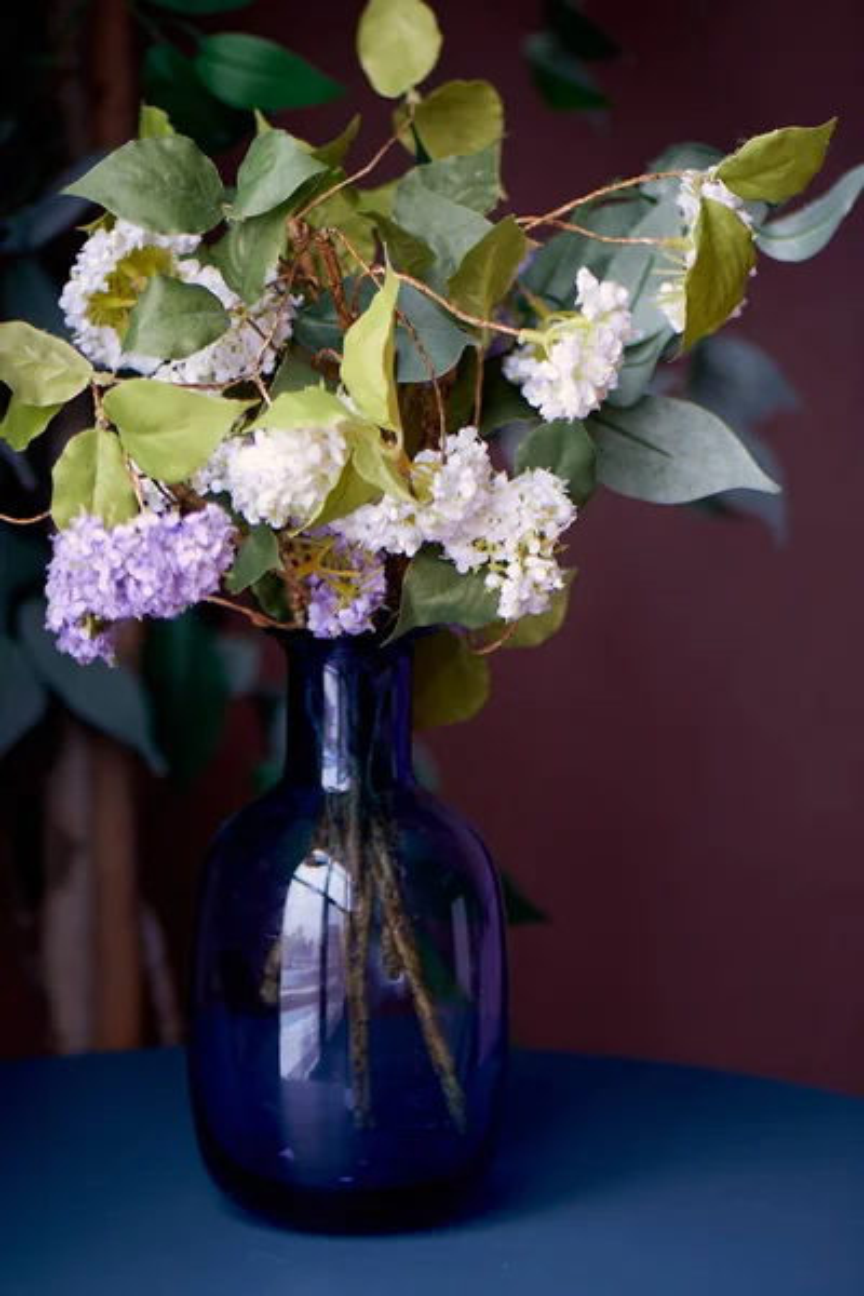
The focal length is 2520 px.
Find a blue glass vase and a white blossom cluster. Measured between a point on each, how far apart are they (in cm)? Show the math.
Blue glass vase: pixel (348, 966), depth ~ 104.8 cm
White blossom cluster: pixel (476, 523), depth ~ 98.2 cm
Offset across the image ~ 18.8 cm
Depth offset = 104.8 - 98.2 = 6.6 cm
Total distance = sqrt(offset across the image**2 + depth offset**2) = sqrt(18.8**2 + 6.6**2) = 19.9 cm
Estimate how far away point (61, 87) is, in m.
1.54
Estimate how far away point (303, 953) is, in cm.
105.0
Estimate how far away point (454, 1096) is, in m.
1.07
